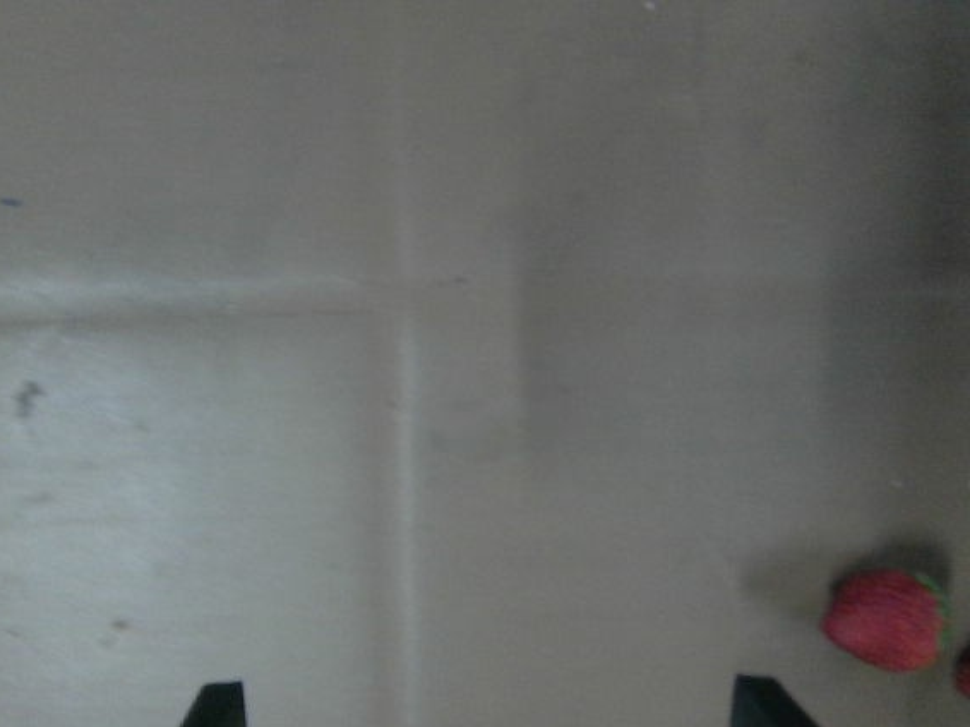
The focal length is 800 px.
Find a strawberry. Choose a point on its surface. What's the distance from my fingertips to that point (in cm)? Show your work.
Where the fingertips would meet: at (484, 700), depth: about 16.0 cm
Strawberry: at (888, 612), depth: about 25.3 cm
Forward = object depth - fingertip depth = 25.3 - 16.0 = 9.3 cm
Right of the fingertips: about 13.6 cm
Down from the fingertips: about 0.6 cm
Distance = sqrt(forward^2 + right^2 + down^2) = sqrt(9.3^2 + 13.6^2 + 0.6^2) = 16.5 cm
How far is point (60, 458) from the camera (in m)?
0.252
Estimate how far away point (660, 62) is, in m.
0.231
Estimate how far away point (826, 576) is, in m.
0.260
